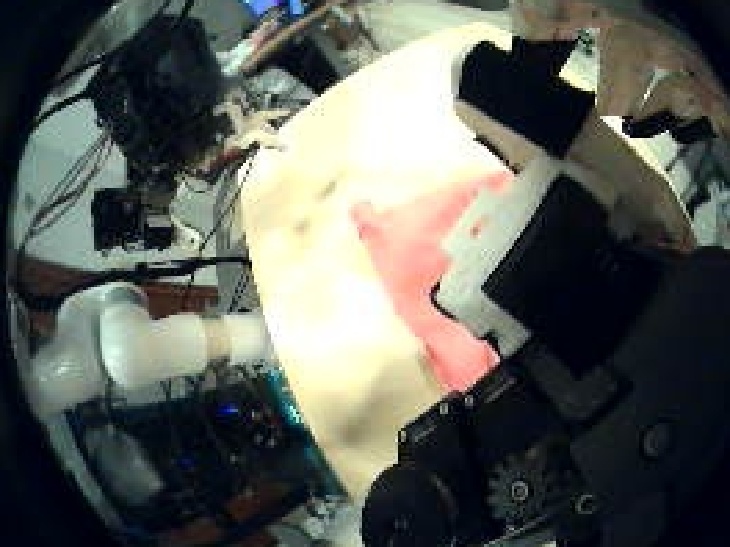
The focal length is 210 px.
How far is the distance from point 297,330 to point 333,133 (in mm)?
359

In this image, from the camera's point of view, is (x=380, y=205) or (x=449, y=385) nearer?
(x=449, y=385)

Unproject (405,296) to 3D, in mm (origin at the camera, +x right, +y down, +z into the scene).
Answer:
(43, 26, 223)

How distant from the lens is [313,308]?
1.046 feet

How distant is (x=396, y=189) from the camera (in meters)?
0.278

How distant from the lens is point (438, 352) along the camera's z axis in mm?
207

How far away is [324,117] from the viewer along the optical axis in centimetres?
36.8

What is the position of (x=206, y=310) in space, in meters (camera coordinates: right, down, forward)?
(-1.230, 0.294, 1.391)

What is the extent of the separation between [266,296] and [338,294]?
16.0 centimetres

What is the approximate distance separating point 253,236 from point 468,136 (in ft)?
1.427

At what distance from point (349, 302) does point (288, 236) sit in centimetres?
17.0

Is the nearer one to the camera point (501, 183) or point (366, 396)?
point (501, 183)

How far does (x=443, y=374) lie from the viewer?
0.667 ft

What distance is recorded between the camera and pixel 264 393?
428mm

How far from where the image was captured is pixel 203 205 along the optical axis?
5.634ft

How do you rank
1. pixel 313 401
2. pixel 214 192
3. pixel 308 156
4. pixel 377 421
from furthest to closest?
1. pixel 214 192
2. pixel 308 156
3. pixel 313 401
4. pixel 377 421

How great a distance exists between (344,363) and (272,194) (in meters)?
0.350

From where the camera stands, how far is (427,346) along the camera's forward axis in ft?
0.706

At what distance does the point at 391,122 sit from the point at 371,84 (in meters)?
0.143

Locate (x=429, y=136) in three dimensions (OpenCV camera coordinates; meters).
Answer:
(0.093, -0.203, 0.263)

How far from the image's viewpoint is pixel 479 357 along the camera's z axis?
18.5 cm

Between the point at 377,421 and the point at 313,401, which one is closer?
the point at 377,421

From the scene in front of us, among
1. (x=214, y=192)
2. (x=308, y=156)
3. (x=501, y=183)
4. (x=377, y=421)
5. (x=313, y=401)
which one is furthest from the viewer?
(x=214, y=192)
